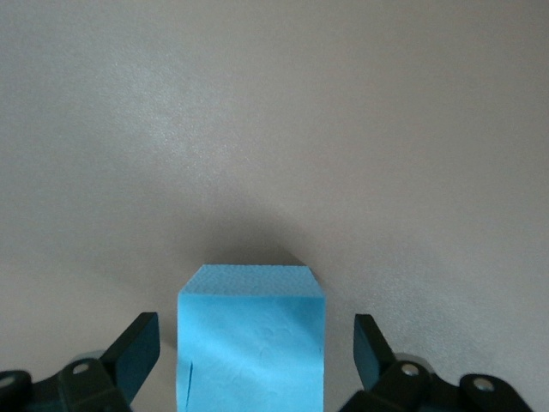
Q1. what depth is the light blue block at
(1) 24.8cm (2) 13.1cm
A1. (2) 13.1cm

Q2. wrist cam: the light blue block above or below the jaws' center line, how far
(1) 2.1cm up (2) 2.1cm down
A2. (1) 2.1cm up

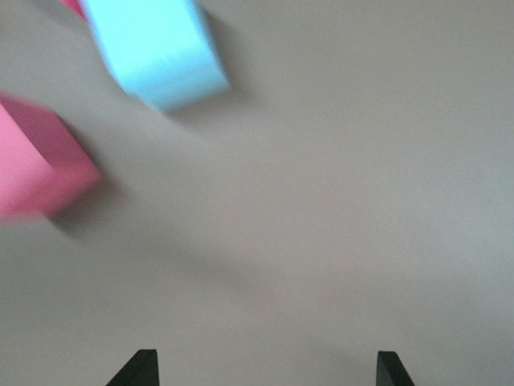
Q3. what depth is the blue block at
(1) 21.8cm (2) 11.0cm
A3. (1) 21.8cm

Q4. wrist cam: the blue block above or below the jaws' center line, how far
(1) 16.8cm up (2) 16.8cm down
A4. (1) 16.8cm up

